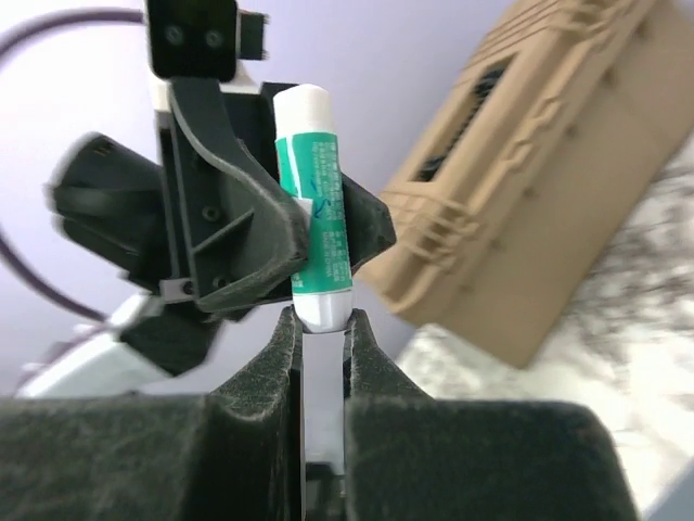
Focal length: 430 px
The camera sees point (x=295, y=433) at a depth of 0.08 metres.
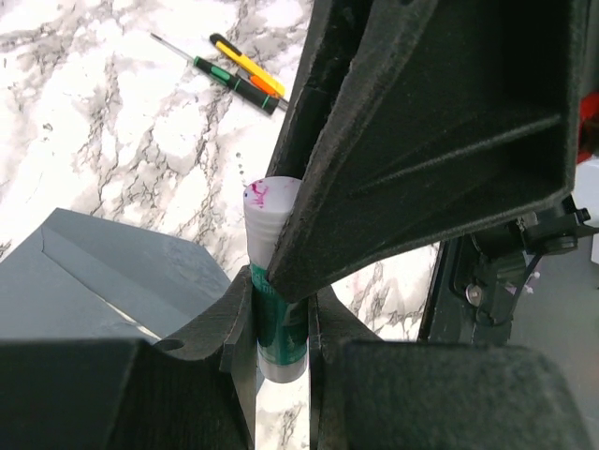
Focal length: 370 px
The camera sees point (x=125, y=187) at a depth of 0.32 metres.
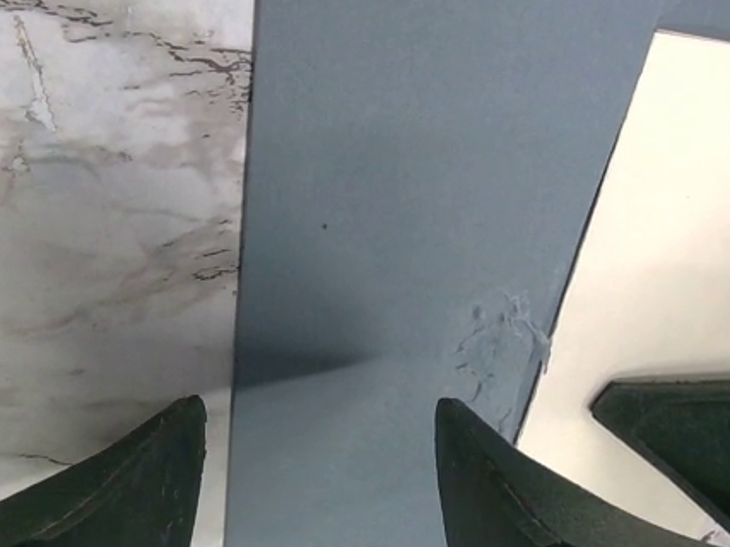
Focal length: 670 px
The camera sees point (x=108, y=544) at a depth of 0.09 metres.
